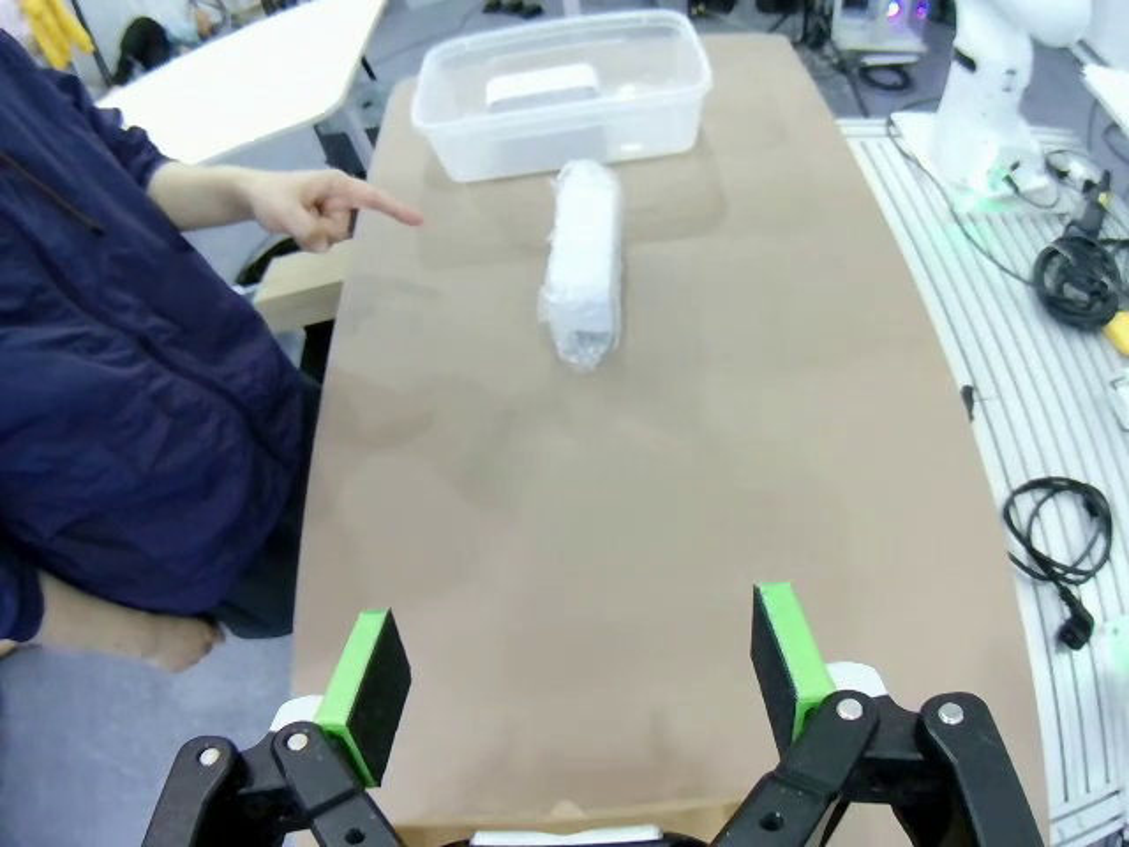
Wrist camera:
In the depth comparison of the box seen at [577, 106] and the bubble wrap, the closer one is the bubble wrap.
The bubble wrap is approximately 6.4 centimeters in width.
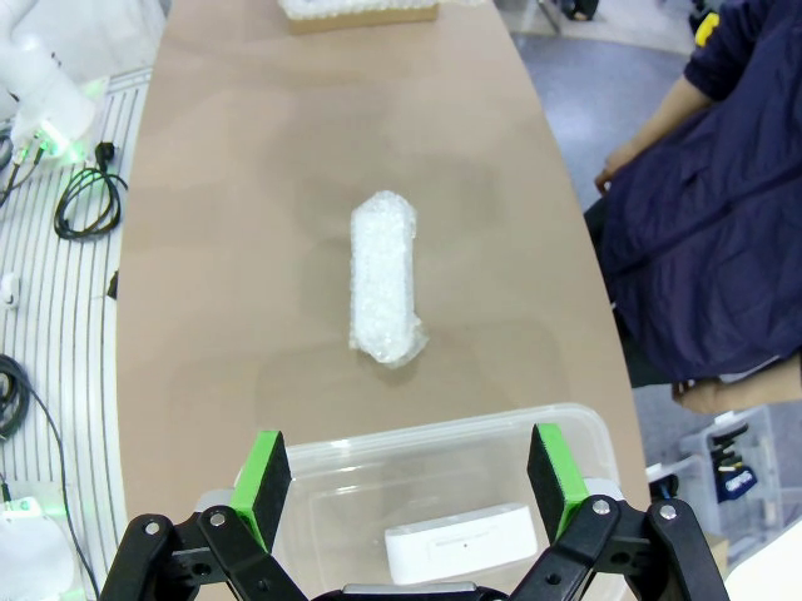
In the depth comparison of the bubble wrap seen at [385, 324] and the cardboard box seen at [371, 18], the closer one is the bubble wrap.
